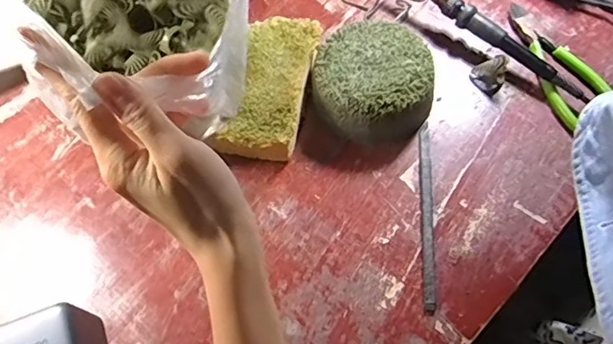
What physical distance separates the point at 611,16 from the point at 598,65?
59 millimetres

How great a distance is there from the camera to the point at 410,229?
415 mm

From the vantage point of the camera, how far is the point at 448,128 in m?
0.456

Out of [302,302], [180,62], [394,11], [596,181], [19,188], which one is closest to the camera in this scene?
[180,62]

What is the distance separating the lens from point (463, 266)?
1.309ft

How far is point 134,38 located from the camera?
39.1cm

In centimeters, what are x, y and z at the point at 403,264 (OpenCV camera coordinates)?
(7.7, 7.3, 40.2)

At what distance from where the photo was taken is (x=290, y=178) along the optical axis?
1.444ft

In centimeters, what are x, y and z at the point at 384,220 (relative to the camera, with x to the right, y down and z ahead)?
(6.4, 4.0, 42.0)

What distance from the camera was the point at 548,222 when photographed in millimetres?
413

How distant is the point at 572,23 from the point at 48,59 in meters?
0.472

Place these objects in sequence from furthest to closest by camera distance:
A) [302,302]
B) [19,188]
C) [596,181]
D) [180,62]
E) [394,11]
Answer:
1. [394,11]
2. [19,188]
3. [302,302]
4. [596,181]
5. [180,62]

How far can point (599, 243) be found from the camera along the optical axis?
0.298 metres

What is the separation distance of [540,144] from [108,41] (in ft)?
1.210

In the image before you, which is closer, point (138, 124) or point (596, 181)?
point (138, 124)

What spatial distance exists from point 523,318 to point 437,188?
257 millimetres

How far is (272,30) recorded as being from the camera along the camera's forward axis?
18.44 inches

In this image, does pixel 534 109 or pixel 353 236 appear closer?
pixel 353 236

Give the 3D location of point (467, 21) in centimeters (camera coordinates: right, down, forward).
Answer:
(15.0, -14.0, 47.2)

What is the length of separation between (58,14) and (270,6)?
0.209 m

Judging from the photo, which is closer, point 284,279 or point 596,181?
point 596,181

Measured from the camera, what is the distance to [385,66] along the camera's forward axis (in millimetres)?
432

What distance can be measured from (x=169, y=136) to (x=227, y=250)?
0.065m
